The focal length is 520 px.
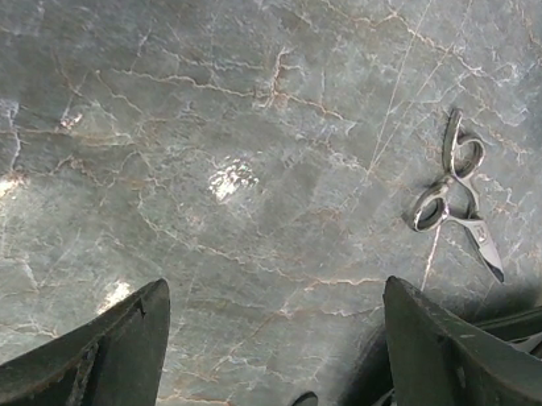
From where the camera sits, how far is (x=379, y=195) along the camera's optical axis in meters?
0.245

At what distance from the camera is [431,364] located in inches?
3.92

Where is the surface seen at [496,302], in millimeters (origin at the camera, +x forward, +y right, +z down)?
(381, 170, 75)

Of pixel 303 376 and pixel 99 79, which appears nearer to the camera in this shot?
pixel 99 79

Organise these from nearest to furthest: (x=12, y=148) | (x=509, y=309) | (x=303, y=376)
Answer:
1. (x=12, y=148)
2. (x=303, y=376)
3. (x=509, y=309)

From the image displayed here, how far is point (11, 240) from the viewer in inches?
6.44

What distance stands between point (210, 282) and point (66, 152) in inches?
3.34

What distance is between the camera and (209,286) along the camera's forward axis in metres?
0.218

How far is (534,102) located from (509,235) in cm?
10.1

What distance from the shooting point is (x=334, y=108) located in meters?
0.203

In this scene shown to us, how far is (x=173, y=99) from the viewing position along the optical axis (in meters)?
0.167

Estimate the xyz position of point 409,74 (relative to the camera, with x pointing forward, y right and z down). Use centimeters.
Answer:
(21.4, 5.7, -5.3)

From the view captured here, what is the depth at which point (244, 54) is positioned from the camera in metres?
0.172

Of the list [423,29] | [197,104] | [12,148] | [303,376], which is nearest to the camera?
[12,148]

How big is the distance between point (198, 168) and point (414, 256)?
0.154 meters

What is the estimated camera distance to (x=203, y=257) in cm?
20.8

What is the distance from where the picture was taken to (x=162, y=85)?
0.163 meters

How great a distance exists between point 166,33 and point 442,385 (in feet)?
0.400

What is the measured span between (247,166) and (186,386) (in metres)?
0.118

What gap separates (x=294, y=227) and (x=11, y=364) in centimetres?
15.0

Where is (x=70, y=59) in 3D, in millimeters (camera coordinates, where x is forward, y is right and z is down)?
(146, -56, -40)

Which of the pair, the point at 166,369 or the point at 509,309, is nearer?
the point at 166,369
